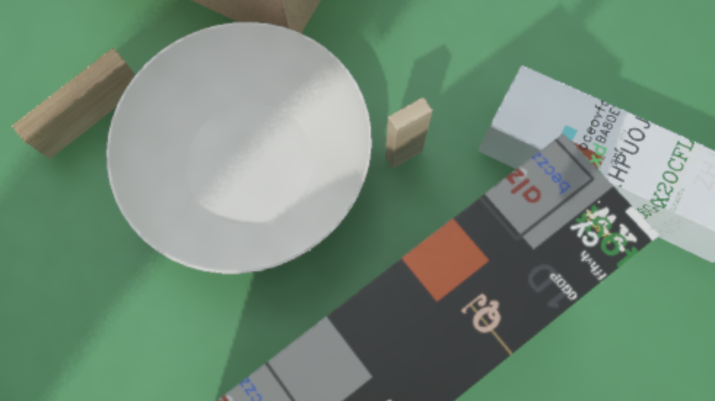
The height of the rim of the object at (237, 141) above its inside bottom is 35 millimeters.
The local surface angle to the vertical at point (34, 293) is 90 degrees.
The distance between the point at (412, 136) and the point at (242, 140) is 107 millimeters.
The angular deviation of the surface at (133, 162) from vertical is 42 degrees.
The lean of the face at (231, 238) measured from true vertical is 59 degrees.
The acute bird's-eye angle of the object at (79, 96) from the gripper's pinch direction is 40 degrees.
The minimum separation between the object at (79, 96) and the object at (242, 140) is 15 millimeters.
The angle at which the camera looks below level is 74 degrees.
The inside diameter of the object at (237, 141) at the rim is 144 millimeters.
